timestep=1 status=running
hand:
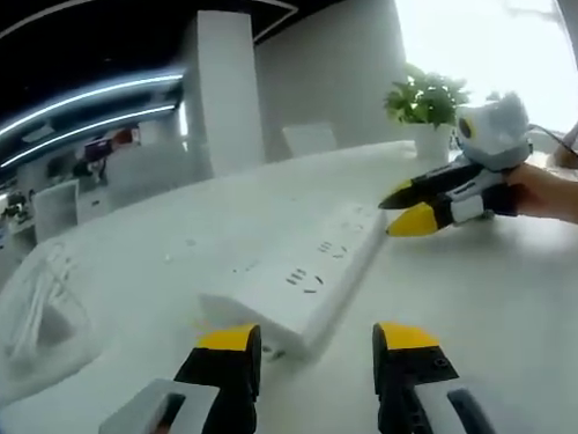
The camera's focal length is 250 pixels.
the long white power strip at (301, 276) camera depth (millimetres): 148
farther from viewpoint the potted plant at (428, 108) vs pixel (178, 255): potted plant at (428, 108)
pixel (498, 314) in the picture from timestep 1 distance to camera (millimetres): 109
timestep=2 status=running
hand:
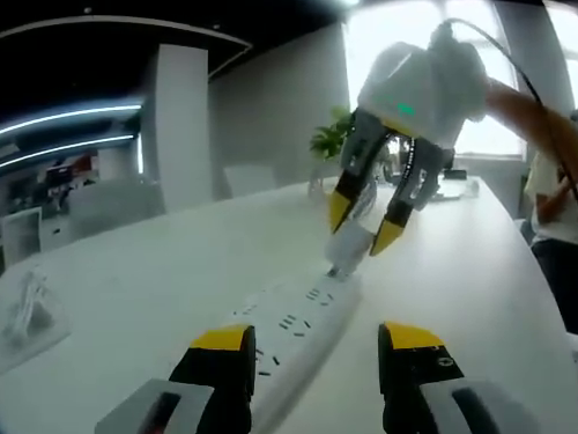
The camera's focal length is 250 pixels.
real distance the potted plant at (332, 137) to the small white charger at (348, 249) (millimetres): 786
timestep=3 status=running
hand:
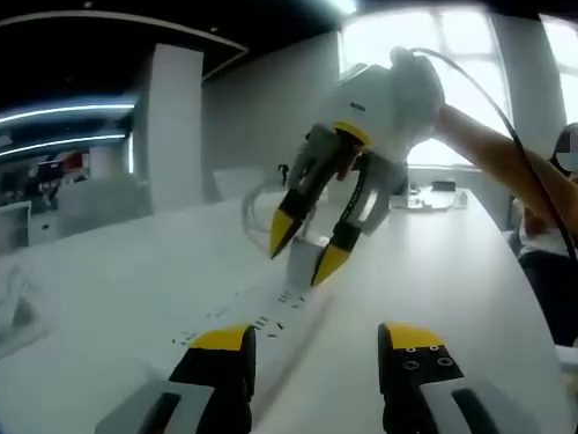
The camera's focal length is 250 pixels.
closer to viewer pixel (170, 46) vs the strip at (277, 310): strip at (277, 310)
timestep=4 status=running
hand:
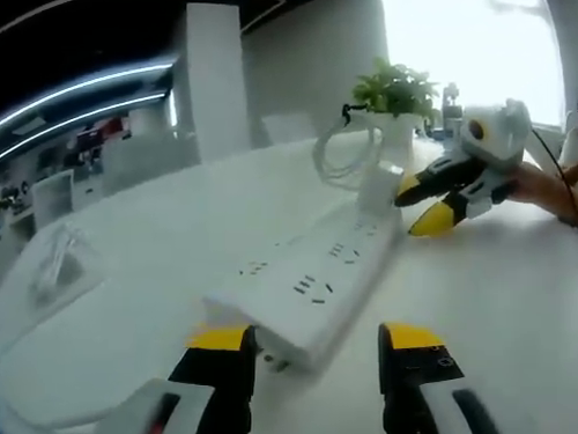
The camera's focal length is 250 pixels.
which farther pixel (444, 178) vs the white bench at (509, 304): pixel (444, 178)
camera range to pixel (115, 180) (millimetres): 943
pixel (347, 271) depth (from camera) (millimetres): 170
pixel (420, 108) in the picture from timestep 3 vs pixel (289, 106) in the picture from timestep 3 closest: pixel (420, 108) in the picture from timestep 3
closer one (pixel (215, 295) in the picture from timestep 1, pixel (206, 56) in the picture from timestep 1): pixel (215, 295) in the picture from timestep 1
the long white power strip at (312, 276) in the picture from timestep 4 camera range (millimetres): 164
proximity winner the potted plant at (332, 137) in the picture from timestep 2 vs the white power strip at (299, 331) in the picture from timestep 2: white power strip
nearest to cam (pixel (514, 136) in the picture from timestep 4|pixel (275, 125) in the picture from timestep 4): pixel (514, 136) in the picture from timestep 4
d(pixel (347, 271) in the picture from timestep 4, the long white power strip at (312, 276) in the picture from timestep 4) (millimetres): 26
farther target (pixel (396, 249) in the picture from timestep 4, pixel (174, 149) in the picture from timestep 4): pixel (174, 149) in the picture from timestep 4
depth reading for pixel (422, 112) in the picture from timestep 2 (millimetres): 120
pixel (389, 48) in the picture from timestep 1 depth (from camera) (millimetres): 1773
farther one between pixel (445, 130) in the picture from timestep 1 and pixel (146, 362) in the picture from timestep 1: pixel (445, 130) in the picture from timestep 1
